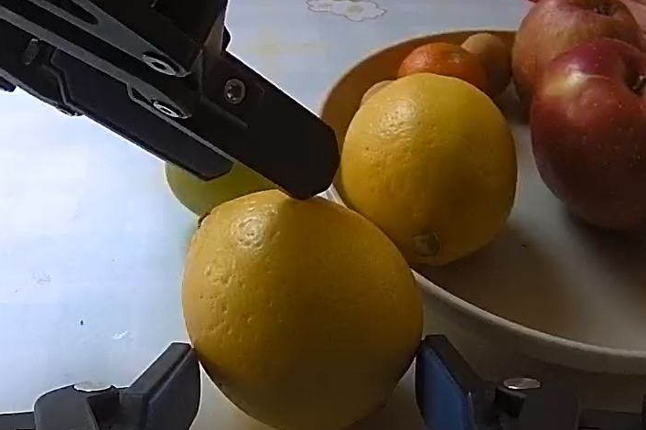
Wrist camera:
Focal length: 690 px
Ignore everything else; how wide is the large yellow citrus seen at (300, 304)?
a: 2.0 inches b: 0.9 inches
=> a
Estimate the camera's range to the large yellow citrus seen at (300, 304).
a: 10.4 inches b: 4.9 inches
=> b
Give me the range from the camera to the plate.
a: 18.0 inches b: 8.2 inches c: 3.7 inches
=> b
